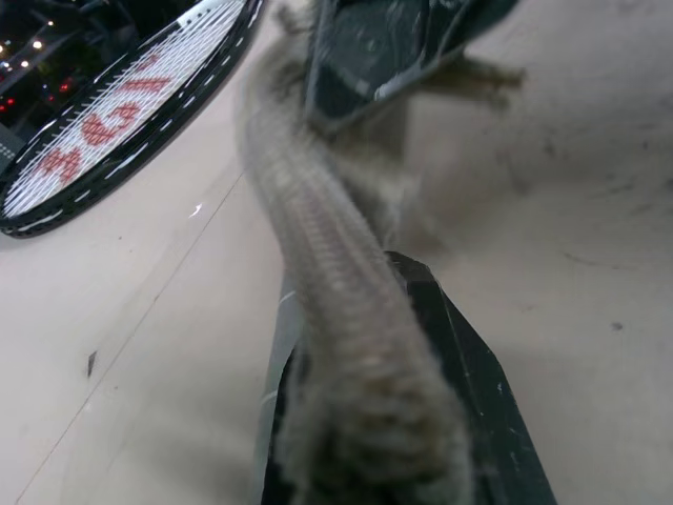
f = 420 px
Tell me the depth offset from the point at x=455, y=239 to the point at x=600, y=44. Report lengths in inches. A rough figure will do. Spell it out.
One inch.

Tell me the depth offset from the point at x=606, y=394 to the point at x=561, y=254. Report lengths in inches. A rough figure will do. Spell it out.
One inch.

Tell me the depth offset from the point at x=615, y=438 to the point at x=110, y=96. Report lengths in inches. A rough figure will do. Spell it out.
Fourteen inches.

From where this photo was taken, how far away is the point at x=138, y=303, in inches? A rough figure will do. Spell it out.
Nine inches.

What's the 3D distance the point at x=138, y=303 to the point at x=455, y=239, in inches? A rough figure will do. Spell it out.
Seven inches.

So how far is the point at x=110, y=96 from the point at x=600, y=44, in inches? A rough figure will do. Spell it out.
Eighteen inches.

